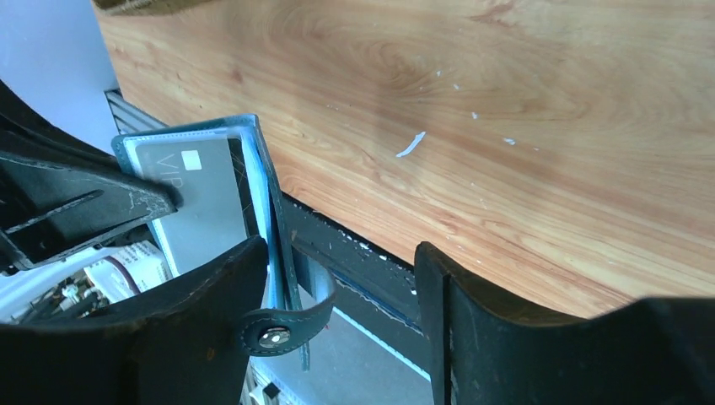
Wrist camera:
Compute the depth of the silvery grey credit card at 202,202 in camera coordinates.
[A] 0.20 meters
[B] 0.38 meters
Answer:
A
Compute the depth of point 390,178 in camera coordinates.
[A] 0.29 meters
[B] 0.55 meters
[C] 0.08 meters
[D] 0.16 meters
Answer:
A
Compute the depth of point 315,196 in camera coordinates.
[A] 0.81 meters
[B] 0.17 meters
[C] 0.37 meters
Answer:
C
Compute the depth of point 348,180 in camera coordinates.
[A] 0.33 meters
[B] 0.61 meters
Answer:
A
